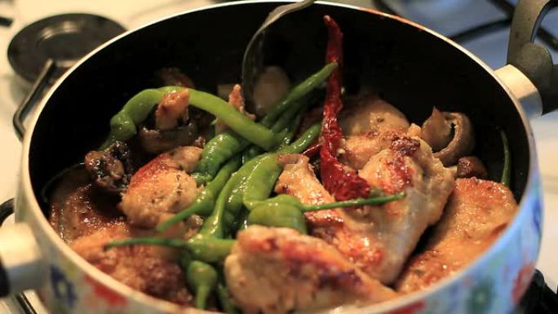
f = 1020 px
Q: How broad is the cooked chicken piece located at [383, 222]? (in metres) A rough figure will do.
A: 0.06
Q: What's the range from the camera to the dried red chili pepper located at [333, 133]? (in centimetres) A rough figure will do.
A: 55
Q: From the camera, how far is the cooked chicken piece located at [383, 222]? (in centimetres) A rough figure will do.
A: 48
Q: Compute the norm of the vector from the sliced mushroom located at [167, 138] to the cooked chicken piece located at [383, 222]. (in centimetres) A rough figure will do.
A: 14
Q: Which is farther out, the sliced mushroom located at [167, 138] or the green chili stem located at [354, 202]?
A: sliced mushroom
